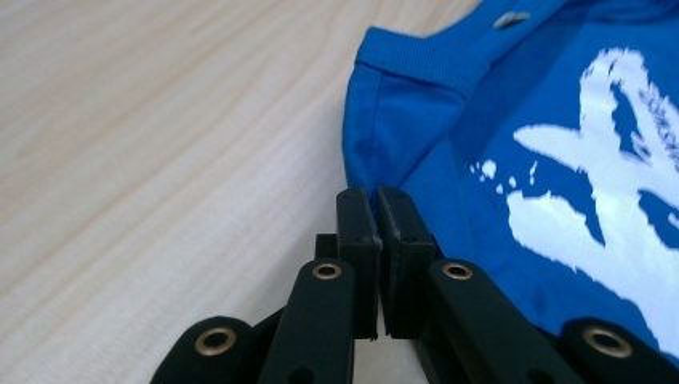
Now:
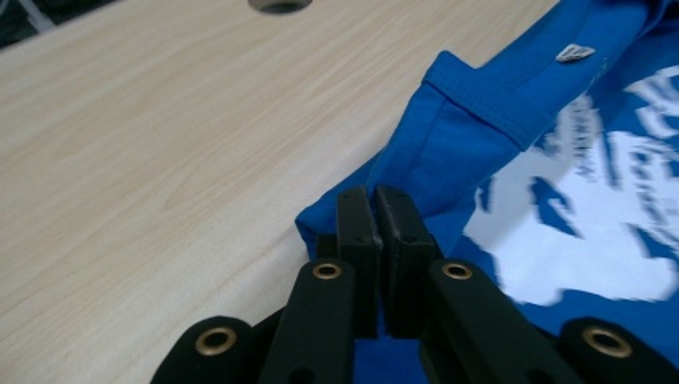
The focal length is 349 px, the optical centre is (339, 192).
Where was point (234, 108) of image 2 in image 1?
[104, 52]
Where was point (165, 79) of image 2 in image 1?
[21, 28]
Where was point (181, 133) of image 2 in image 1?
[41, 81]
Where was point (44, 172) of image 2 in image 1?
out of view
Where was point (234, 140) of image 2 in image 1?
[103, 82]
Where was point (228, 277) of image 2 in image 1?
[93, 215]
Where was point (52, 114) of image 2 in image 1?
out of view
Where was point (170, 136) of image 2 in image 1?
[27, 85]
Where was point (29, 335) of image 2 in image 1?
out of view
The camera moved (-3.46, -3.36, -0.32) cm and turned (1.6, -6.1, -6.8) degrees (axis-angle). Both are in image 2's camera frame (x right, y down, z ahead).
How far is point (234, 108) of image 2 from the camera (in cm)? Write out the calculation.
Match in image 1: (104, 52)
Lens distortion: small
Corrected for the turn = (104, 52) rotated by (-1.6, 6.1, 6.8) degrees = (173, 48)
Shift in x = 173 - 234 = -61 px
Pixels from centre = 173 - 339 = -166 px
Depth = (focal length * move right - pixels from centre * move ahead) / shift = (349 * (-3.46) - (-166) * (-0.32)) / (-61) = (-1207.54 - 53.12) / (-61) = -1260.66 / (-61) = 20.7 cm
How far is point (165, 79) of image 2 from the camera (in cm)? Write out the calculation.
Match in image 1: (21, 28)
Lens distortion: small
Corrected for the turn = (21, 28) rotated by (-1.6, 6.1, 6.8) degrees = (105, 21)
Shift in x = 105 - 165 = -60 px
Pixels from centre = 105 - 339 = -234 px
Depth = (focal length * move right - pixels from centre * move ahead) / shift = (349 * (-3.46) - (-234) * (-0.32)) / (-60) = (-1207.54 - 74.88) / (-60) = -1282.42 / (-60) = 21.4 cm
